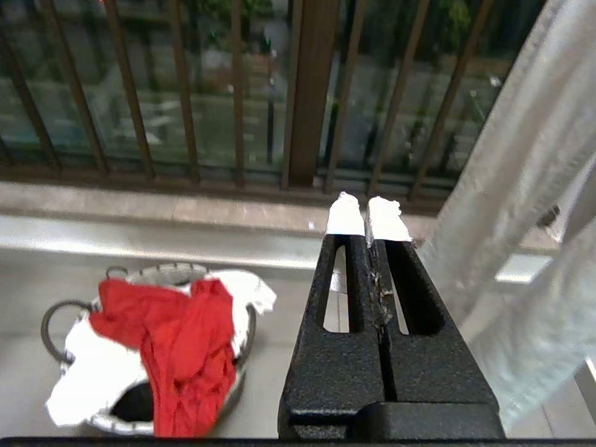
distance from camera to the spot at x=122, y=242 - 1306 mm.
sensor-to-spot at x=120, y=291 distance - 768 mm.
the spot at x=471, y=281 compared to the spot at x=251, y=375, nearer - The spot at x=471, y=281.
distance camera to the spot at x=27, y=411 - 1090 mm.
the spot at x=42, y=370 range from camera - 1159 mm.
